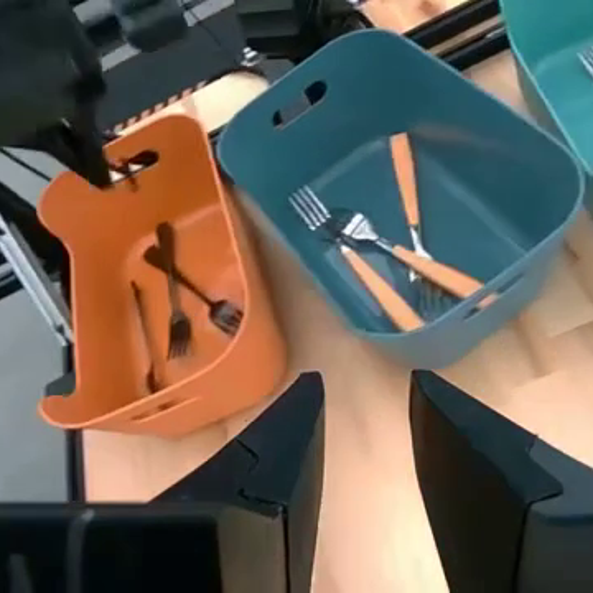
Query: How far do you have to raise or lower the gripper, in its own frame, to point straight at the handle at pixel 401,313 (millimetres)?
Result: down by 115
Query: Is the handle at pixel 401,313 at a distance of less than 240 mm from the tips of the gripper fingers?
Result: nope
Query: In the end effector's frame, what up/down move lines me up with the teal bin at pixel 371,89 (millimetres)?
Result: up by 63
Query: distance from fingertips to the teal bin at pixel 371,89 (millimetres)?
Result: 447
